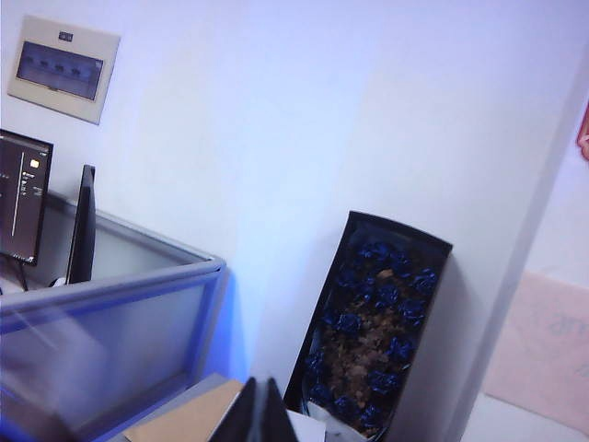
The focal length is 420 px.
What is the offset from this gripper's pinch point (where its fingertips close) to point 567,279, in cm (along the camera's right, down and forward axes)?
(42.5, 5.6, 55.9)

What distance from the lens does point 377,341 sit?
84.2 centimetres

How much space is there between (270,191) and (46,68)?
849 millimetres

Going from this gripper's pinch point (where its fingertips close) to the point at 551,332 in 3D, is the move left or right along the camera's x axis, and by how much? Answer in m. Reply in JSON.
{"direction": "right", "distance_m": 0.404}

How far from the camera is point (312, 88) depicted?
1002 millimetres

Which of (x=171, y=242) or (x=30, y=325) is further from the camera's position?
(x=171, y=242)

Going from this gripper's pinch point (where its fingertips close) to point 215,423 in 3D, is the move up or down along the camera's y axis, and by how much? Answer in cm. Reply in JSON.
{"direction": "down", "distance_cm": 24.6}

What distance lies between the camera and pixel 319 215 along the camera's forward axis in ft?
3.268

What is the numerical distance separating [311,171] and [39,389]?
674mm

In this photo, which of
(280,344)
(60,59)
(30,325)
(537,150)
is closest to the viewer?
(30,325)

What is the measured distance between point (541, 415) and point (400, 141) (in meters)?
0.574

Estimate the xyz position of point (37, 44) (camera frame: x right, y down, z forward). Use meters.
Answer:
(-0.818, -0.545, 1.305)

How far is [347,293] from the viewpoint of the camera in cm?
87.5

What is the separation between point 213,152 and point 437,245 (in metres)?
0.612

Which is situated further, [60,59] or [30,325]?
[60,59]

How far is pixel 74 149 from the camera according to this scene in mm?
1270

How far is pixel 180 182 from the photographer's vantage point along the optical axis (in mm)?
1135

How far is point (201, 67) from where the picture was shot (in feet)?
3.640

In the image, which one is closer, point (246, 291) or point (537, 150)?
point (537, 150)

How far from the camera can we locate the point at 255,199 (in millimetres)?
1056

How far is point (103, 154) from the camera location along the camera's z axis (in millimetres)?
1230

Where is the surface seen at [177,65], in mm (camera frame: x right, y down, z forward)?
(-331, -415, 1135)

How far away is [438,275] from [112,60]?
106.0cm

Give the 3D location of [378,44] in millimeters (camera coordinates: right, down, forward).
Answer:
(178, -394, 946)

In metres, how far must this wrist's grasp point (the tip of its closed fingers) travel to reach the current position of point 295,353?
0.967

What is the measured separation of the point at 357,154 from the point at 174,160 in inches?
19.96

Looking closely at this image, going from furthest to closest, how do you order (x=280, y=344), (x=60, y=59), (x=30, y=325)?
(x=60, y=59) > (x=280, y=344) > (x=30, y=325)
